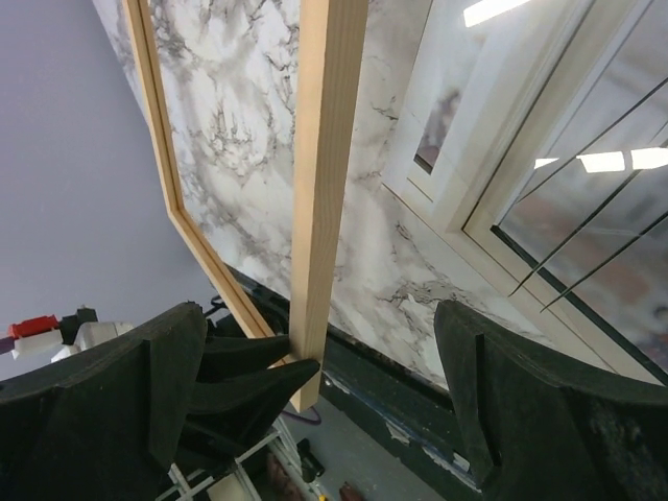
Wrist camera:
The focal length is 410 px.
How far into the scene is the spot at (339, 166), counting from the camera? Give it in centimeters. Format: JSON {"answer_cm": 19.9}
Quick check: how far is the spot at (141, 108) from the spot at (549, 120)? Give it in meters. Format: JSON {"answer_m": 0.772}
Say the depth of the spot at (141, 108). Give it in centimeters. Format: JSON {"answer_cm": 74.3}
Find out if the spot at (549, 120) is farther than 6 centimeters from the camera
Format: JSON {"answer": true}
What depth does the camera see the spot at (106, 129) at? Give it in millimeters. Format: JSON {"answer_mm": 729}
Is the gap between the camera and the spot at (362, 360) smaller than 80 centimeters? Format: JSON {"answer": true}
